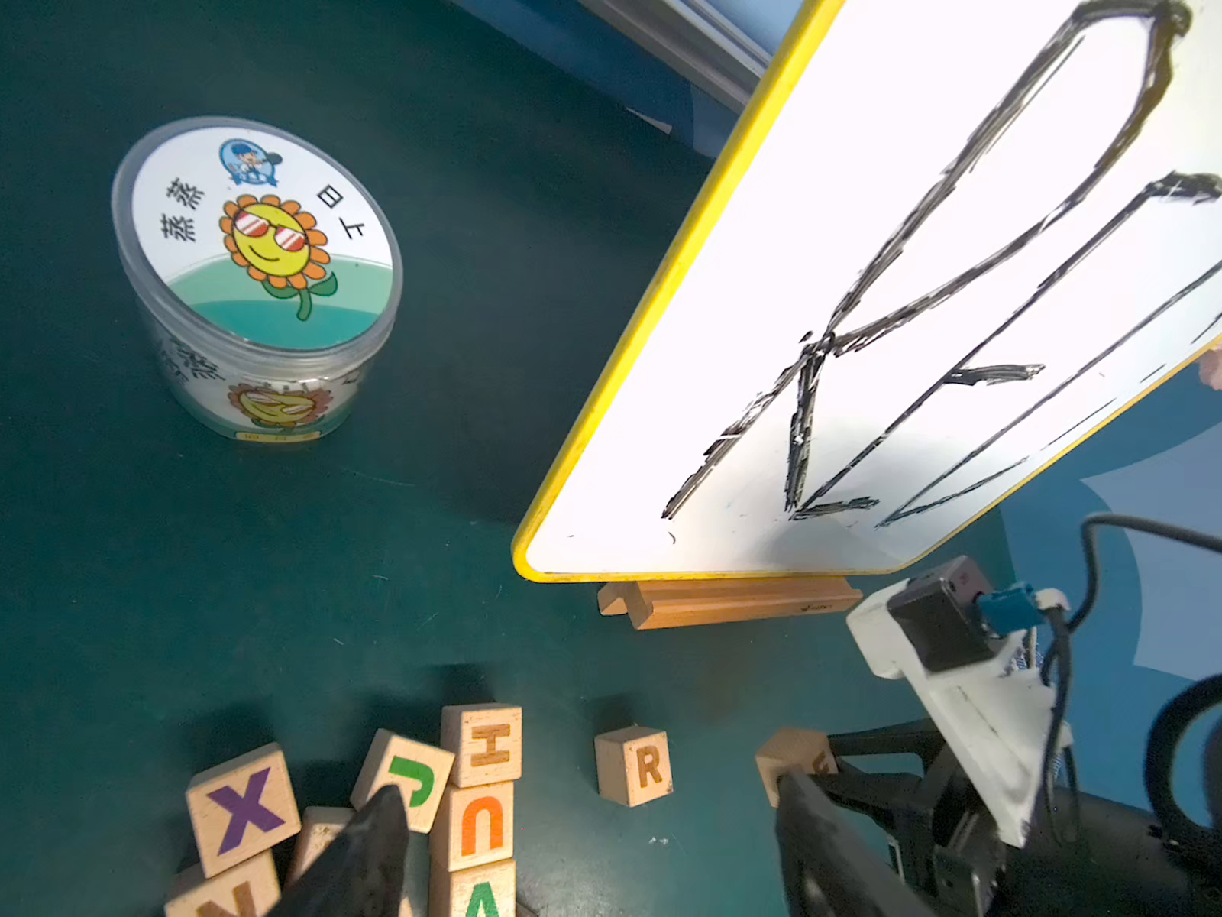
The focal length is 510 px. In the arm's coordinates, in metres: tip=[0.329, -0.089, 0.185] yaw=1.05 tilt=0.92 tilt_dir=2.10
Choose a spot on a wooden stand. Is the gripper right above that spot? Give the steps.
Wooden stand: pixel (677, 603)
Spot straight below the gripper: (383, 717)
Error right in the image ~ 0.127 m
Error up in the image ~ 0.048 m
Image right, in the arm's axes = (cos(yaw), sin(yaw)) = (cos(1.05), sin(1.05)) = (0.498, 0.867)
Image up, in the arm's axes = (-sin(yaw), cos(yaw)) = (-0.867, 0.498)
Move = error right * image right + error up * image up = 0.127 * (0.498, 0.867) + 0.048 * (-0.867, 0.498) = (0.022, 0.134) m
Target = tip + move = (0.329, -0.089) + (0.022, 0.134) = (0.351, 0.045) m
Distance to move = sqrt(0.022**2 + 0.134**2) = 0.136 m
Lined up (within 0.02 m)? 0.136 >= 0.02, so no
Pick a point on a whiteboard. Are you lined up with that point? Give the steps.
Whiteboard: pixel (1013, 196)
Spot straight below the gripper: (383, 717)
Error right in the image ~ 0.119 m
Error up in the image ~ 0.148 m
Image right, in the arm's axes = (cos(yaw), sin(yaw)) = (cos(1.05), sin(1.05)) = (0.498, 0.867)
Image up, in the arm's axes = (-sin(yaw), cos(yaw)) = (-0.867, 0.498)
Move = error right * image right + error up * image up = 0.119 * (0.498, 0.867) + 0.148 * (-0.867, 0.498) = (-0.069, 0.177) m
Target = tip + move = (0.329, -0.089) + (-0.069, 0.177) = (0.260, 0.088) m
Distance to move = sqrt((-0.069)**2 + 0.177**2) = 0.190 m
Lined up (within 0.02 m)? 0.190 >= 0.02, so no
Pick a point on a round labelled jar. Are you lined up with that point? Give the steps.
Round labelled jar: pixel (259, 253)
Spot straight below the gripper: (383, 717)
Error right in the image ~ -0.072 m
Error up in the image ~ 0.142 m
Image right, in the arm's axes = (cos(yaw), sin(yaw)) = (cos(1.05), sin(1.05)) = (0.498, 0.867)
Image up, in the arm's axes = (-sin(yaw), cos(yaw)) = (-0.867, 0.498)
Move = error right * image right + error up * image up = -0.072 * (0.498, 0.867) + 0.142 * (-0.867, 0.498) = (-0.159, 0.008) m
Target = tip + move = (0.329, -0.089) + (-0.159, 0.008) = (0.170, -0.081) m
Distance to move = sqrt((-0.159)**2 + 0.008**2) = 0.159 m
Lined up (within 0.02 m)? 0.159 >= 0.02, so no
